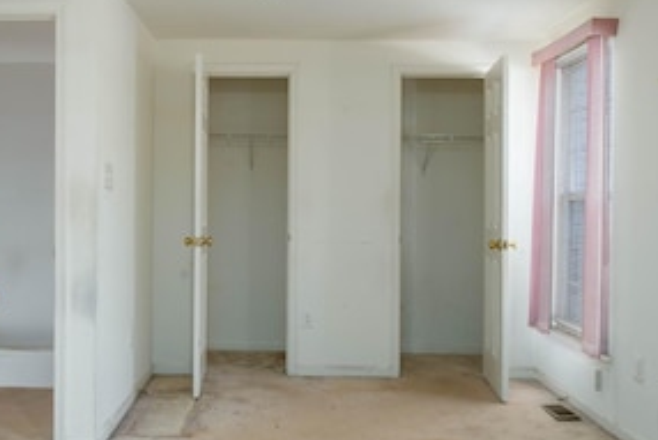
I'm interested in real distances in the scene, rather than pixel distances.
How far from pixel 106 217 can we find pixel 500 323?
7.92ft

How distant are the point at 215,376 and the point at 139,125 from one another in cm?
171

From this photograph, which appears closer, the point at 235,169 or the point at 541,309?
the point at 541,309

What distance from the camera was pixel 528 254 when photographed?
4.24 m

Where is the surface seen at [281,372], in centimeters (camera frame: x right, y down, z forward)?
(-34, 103, 427)

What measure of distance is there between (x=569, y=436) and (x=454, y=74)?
2337 mm

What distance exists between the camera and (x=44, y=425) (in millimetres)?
3145

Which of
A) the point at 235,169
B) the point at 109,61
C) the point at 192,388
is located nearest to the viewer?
the point at 109,61

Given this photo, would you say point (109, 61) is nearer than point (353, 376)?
Yes

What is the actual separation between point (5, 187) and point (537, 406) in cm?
418

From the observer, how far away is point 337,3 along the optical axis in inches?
133

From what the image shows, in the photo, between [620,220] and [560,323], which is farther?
[560,323]

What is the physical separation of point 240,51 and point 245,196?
1.18 m

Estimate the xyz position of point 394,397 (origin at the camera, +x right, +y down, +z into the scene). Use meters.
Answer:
(0.37, 1.06, 3.83)

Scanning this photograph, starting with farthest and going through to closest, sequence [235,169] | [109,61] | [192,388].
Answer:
[235,169]
[192,388]
[109,61]

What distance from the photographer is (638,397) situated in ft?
10.2

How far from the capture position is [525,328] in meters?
4.34

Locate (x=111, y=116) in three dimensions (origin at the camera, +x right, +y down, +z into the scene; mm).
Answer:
(-1106, -523, 3022)

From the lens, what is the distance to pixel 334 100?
4227mm

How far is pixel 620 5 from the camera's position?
10.6 feet

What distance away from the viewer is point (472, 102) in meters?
4.93

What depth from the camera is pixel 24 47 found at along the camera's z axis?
4410 millimetres

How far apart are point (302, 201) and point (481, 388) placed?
5.43 feet
